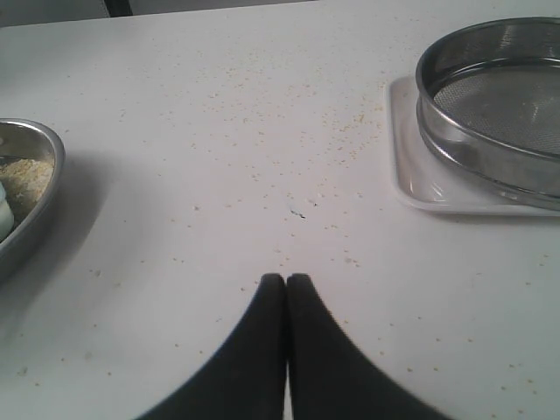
Input: i need the depth for the spot at (x=49, y=377)
Measure in cm. Round it. Digits only.
Output: 25
Input: which is nearer, the spot at (x=123, y=155) or the spot at (x=427, y=321)
Output: spot at (x=427, y=321)
Input: For this image, is the spot at (x=324, y=19) less than 130 centimeters away from the camera? (yes/no)
Output: yes
Input: Find the distance between the spot at (x=255, y=395) and the camera. Measure in cm. Round it. Digits only.
Output: 6
Input: Checking: how far is the spot at (x=249, y=334) from my camera right now? Measure in cm. Round it. Digits only.
Output: 8
